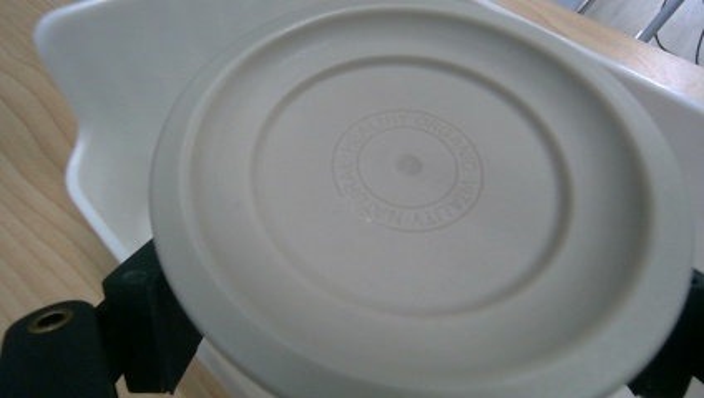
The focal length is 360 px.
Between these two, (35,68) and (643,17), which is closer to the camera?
(35,68)

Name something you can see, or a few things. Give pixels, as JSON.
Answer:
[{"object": "round lid", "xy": [415, 191]}]

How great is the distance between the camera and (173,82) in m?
0.146

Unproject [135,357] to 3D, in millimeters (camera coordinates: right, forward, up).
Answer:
(-40, 66, -29)

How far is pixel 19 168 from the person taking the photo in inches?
7.20

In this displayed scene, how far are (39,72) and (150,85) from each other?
14.7 centimetres

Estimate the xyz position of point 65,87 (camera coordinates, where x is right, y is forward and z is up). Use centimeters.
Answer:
(-9.1, 11.5, 3.6)

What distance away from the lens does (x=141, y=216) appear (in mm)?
163

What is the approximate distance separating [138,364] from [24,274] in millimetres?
132

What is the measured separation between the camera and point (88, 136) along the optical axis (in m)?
0.129

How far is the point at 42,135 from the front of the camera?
0.195 m

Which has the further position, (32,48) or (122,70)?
(32,48)

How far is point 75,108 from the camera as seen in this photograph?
0.121 metres

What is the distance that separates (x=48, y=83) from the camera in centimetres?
21.7

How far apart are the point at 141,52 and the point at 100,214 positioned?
6.0 cm

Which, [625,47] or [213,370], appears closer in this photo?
[213,370]

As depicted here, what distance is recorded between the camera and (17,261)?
15.6 cm

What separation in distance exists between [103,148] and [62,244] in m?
0.061
